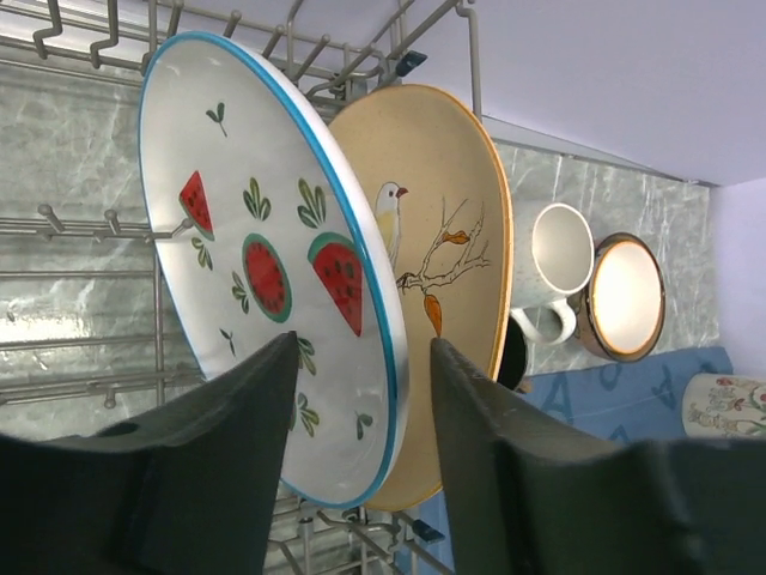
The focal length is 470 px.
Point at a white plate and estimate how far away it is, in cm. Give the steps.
Position in the image: (241, 156)
Opposite edges: (188, 32), (364, 501)
Size in the image = sqrt((364 - 188)**2 + (501 - 32)**2) = 501 px
True size ~ 18.4 cm
Distance = focal length * true size / size in the image = 470 * 18.4 / 501 = 17.3 cm
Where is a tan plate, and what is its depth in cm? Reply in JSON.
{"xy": [421, 155], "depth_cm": 21.5}
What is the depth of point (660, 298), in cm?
49.2
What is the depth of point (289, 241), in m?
0.185
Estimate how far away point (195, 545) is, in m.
0.072
